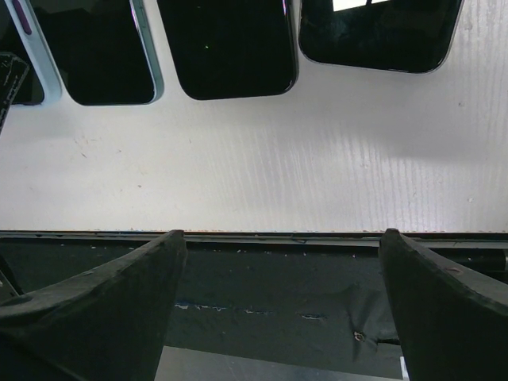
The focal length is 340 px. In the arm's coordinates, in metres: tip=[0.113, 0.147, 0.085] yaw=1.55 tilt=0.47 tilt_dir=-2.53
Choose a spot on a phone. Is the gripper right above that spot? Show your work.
Phone: at (228, 36)
Spot straight below the gripper: (318, 167)
Gap right in the picture ≈ -0.049 m
Gap up in the picture ≈ 0.074 m
Picture right, in the arm's axes = (cos(yaw), sin(yaw)) = (cos(1.55), sin(1.55)) = (0.021, 1.000)
Picture up, in the arm's axes = (-sin(yaw), cos(yaw)) = (-1.000, 0.021)
Move = gap right * picture right + gap up * picture up = -0.049 * (0.021, 1.000) + 0.074 * (-1.000, 0.021) = (-0.075, -0.047) m
Target = tip + move = (0.113, 0.147) + (-0.075, -0.047) = (0.038, 0.100) m
Length of the move = sqrt((-0.075)^2 + (-0.047)^2) = 0.089 m
Lined up (within 0.02 m)? 0.089 >= 0.02, so no
